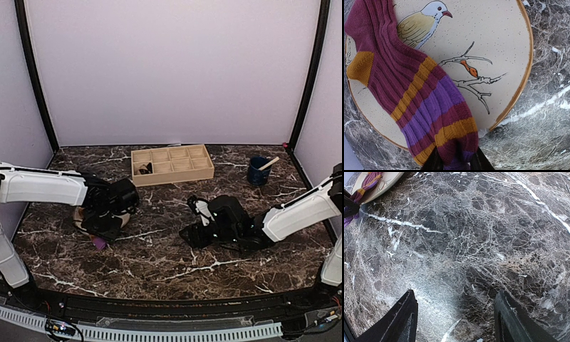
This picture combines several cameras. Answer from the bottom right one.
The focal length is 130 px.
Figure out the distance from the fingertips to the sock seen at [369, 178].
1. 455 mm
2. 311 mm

2

